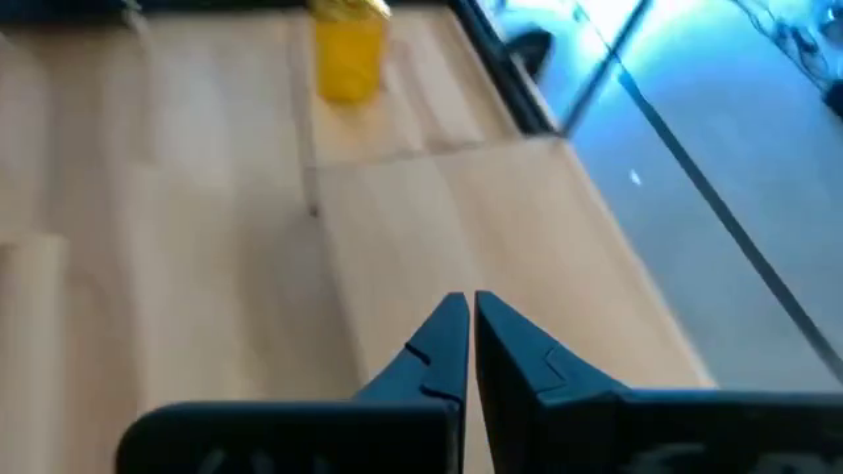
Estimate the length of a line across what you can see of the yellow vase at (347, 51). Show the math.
Physical size ≈ 5.5 cm
Opposite edges: (315, 51), (382, 51)
Size in pixels = 382 - 315 = 67 px
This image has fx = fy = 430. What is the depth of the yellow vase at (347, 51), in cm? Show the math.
Distance = focal length × physical size / size in pixels = 430 × 5.5 / 67 = 35.3 cm
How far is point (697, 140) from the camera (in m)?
1.82
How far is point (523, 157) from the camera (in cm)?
32.5
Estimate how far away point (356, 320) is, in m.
0.24
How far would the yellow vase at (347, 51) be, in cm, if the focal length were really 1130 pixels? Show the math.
Distance = focal length × physical size / size in pixels = 1130 × 5.5 / 67 = 92.8 cm
